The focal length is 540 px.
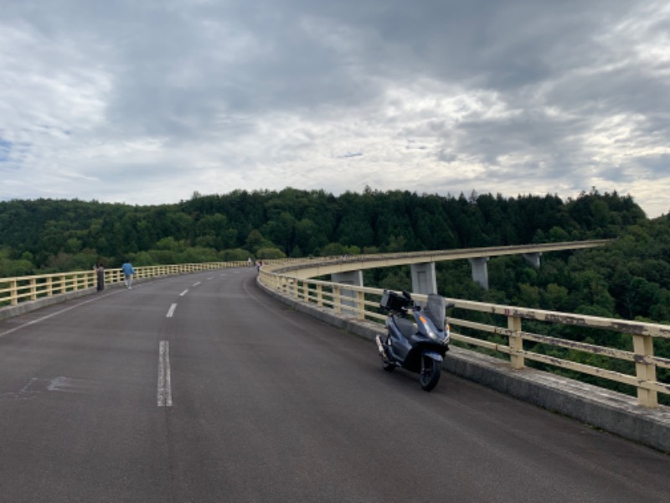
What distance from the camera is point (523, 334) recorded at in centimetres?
732

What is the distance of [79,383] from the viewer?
7.48m

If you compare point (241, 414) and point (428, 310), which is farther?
point (428, 310)

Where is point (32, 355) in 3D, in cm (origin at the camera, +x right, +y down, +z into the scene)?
(-543, 186, 968)

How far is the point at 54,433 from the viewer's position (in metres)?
5.31

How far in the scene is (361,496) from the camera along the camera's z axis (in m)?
4.00

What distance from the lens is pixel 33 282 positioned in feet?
65.9

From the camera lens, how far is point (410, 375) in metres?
8.63

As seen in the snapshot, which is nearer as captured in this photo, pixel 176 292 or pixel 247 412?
pixel 247 412

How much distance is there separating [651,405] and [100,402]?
617cm

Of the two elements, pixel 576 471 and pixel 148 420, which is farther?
pixel 148 420

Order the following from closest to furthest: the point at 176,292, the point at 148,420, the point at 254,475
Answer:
the point at 254,475, the point at 148,420, the point at 176,292

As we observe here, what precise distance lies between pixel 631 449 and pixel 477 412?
1.74m

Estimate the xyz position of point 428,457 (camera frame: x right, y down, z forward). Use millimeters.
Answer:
(841, 1851, 4855)

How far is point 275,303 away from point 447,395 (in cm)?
1714

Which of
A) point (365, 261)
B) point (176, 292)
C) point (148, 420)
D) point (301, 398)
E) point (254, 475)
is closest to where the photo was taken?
point (254, 475)

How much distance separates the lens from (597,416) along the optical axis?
586 centimetres

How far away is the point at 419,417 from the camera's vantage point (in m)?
6.15

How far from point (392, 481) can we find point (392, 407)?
2.34 metres

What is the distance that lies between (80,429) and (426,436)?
350cm

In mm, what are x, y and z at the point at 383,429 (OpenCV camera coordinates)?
(507, 1874, 5680)

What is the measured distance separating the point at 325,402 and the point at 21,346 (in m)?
7.22

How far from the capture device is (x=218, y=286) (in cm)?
3600
